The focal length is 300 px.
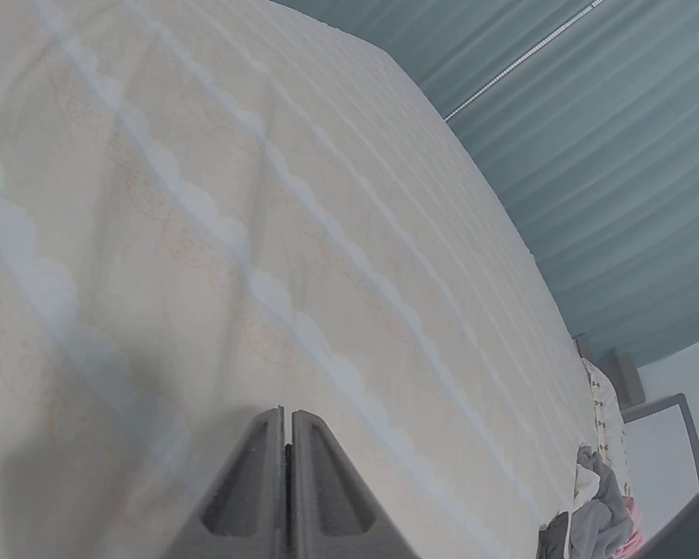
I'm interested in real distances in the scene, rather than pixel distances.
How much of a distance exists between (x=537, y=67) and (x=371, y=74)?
97.1 cm

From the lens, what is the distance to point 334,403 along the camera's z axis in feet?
0.454

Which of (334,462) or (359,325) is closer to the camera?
(334,462)

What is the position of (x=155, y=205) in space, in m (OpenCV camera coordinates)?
(-0.081, -0.031, 0.109)

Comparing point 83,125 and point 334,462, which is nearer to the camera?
point 334,462

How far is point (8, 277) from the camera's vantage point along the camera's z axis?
58 millimetres

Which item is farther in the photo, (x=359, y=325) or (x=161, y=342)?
(x=359, y=325)

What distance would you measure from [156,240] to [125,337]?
4.2 centimetres

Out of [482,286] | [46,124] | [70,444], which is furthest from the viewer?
[482,286]

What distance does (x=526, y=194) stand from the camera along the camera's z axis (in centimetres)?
127.1

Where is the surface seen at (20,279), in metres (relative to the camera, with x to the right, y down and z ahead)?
(-0.101, 0.002, 0.061)

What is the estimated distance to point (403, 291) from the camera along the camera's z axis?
8.97 inches

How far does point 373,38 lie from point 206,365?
60.27 inches

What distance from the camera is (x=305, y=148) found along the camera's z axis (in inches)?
8.45

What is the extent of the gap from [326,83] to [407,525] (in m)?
0.409

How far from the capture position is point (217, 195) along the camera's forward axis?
5.36 inches

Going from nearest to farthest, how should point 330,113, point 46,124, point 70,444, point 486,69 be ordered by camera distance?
point 70,444 → point 46,124 → point 330,113 → point 486,69

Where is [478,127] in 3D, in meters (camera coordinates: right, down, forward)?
(0.572, -0.634, 1.202)

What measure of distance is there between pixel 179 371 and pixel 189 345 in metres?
0.010

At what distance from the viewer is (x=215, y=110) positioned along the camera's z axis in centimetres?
16.2

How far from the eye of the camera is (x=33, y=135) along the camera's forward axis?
0.243ft

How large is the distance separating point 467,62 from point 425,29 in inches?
8.94

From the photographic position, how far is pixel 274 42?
281 millimetres
